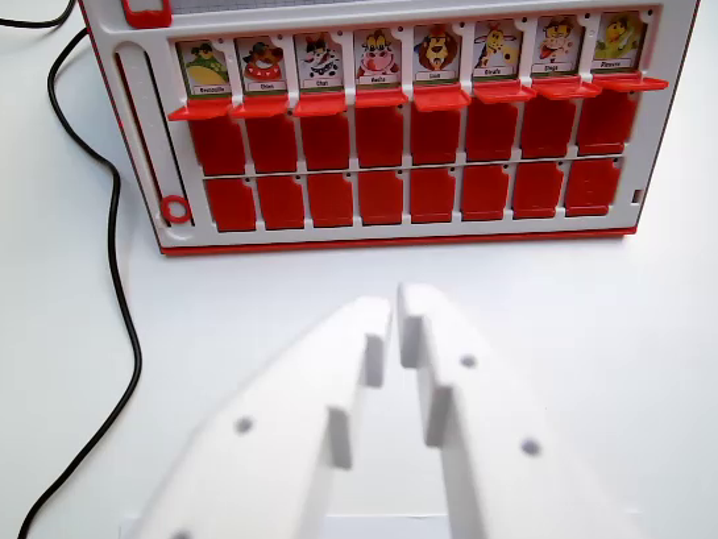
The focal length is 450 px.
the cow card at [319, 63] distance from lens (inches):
9.6
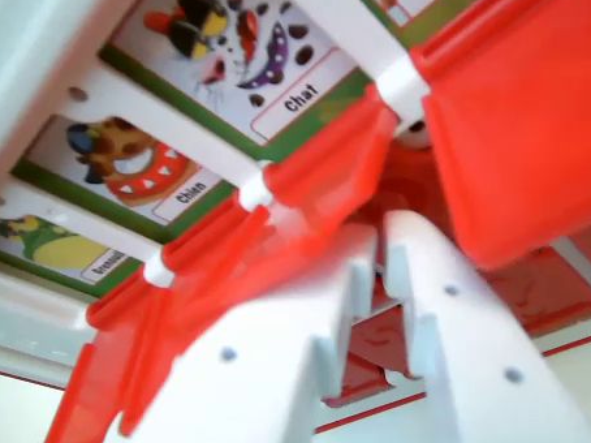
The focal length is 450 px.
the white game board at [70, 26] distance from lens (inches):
2.2
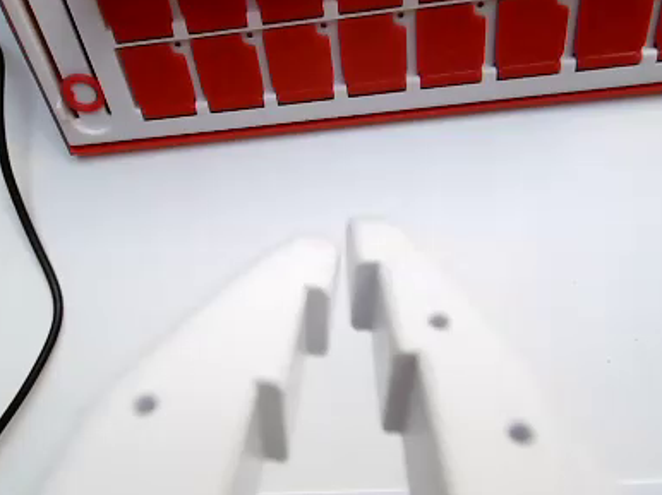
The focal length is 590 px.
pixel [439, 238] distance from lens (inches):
10.4
